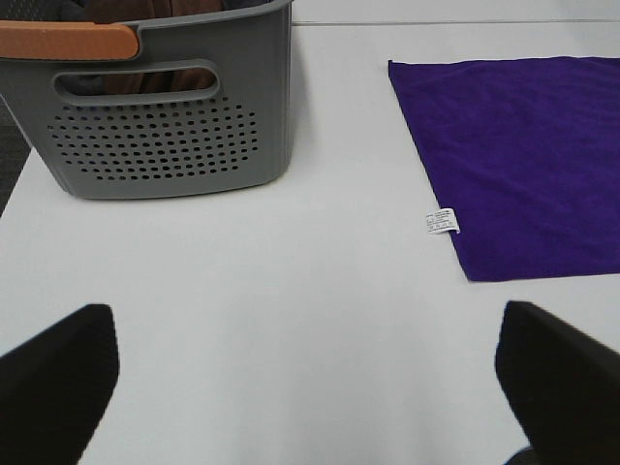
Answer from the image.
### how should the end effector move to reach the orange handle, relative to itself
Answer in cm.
Roughly 15.3 cm left, 6.4 cm up and 23.4 cm forward.

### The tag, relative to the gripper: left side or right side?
The answer is right.

